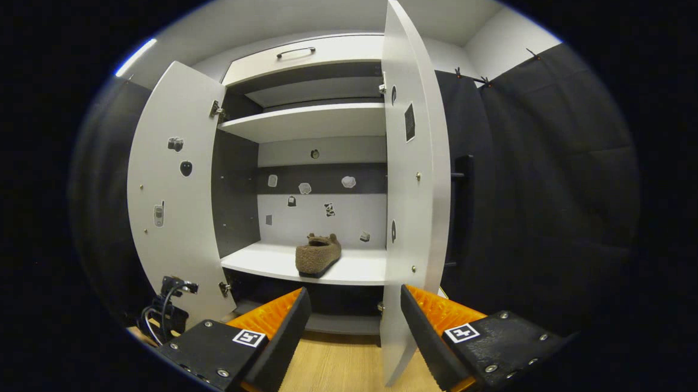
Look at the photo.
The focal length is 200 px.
### what's the real distance the surface at (248, 161) to the cabinet at (302, 122)
No need to be exact.
31cm

### what's the real distance the surface at (348, 273) to the surface at (441, 197)
No need to be exact.
41cm

### what's the real distance the surface at (290, 61) to the surface at (345, 220)
No need to be exact.
65cm

### what's the real distance the surface at (483, 147) to the surface at (420, 121)
No need to be exact.
95cm

